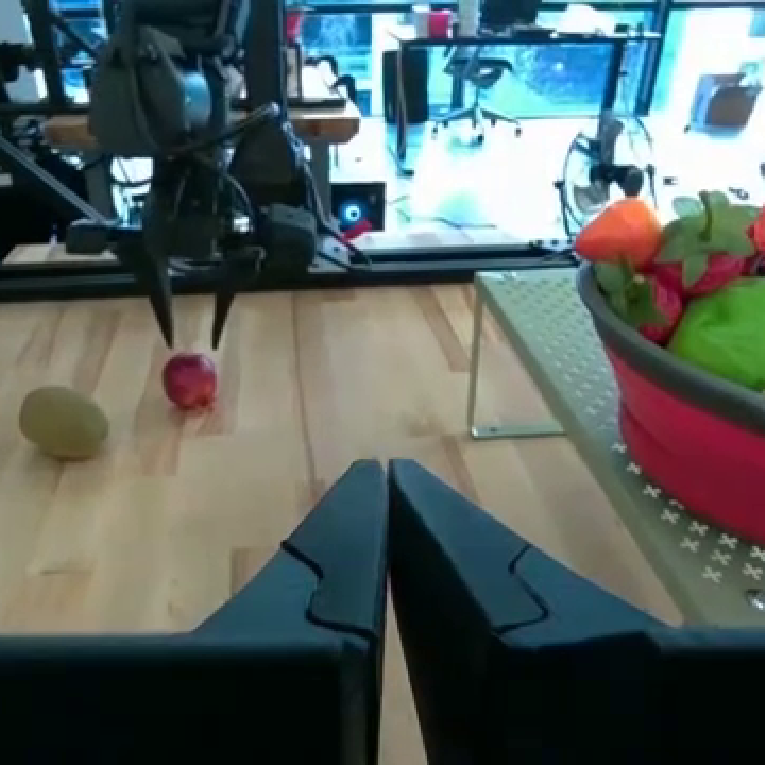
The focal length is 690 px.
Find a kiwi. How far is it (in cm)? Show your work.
Location: (62, 421)
Edge pixels: (25, 397), (99, 446)
Size in the image = sqrt((99 - 25)^2 + (446 - 397)^2) = 89 px
Real size ≈ 6.8 cm
Depth = focal length * real size / size in the image = 690 * 6.8 / 89 = 52.7 cm
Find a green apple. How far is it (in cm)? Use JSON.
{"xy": [755, 332], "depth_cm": 26.1}
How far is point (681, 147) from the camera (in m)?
3.736
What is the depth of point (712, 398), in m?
0.217
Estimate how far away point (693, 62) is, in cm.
371.2
